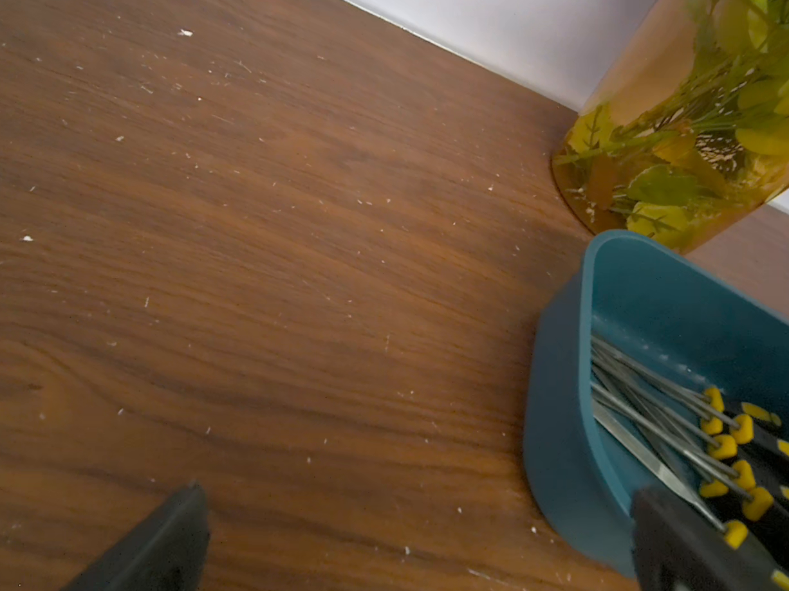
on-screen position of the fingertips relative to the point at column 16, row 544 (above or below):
above
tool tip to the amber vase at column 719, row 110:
0.31 m
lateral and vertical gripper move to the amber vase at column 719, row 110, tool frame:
right by 0.20 m, then up by 0.04 m
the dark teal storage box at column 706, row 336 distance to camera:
0.29 m
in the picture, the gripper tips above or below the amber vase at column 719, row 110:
below
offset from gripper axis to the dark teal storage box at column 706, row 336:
right by 0.19 m, then down by 0.09 m
